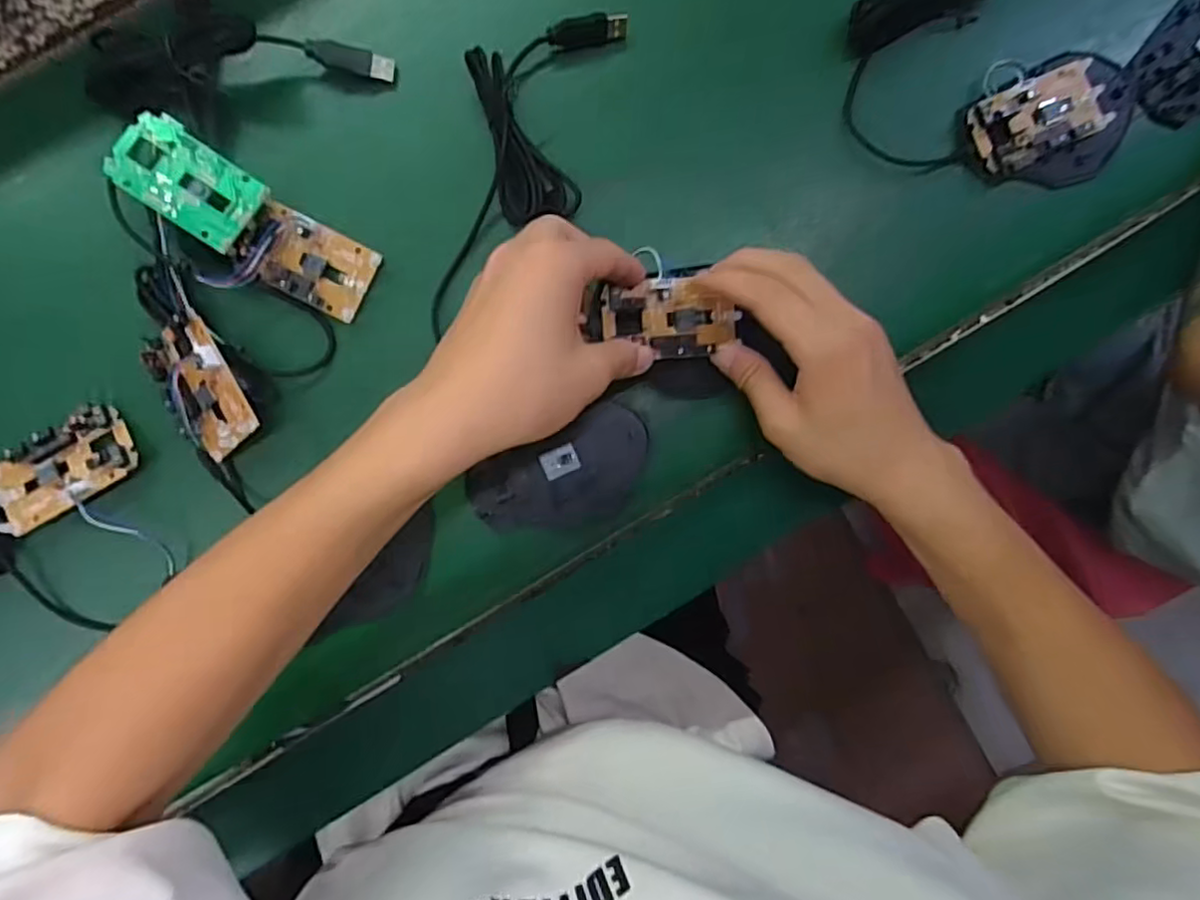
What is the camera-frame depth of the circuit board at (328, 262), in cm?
36.9
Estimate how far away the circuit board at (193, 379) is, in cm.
35.2
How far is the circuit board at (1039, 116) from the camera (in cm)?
38.6
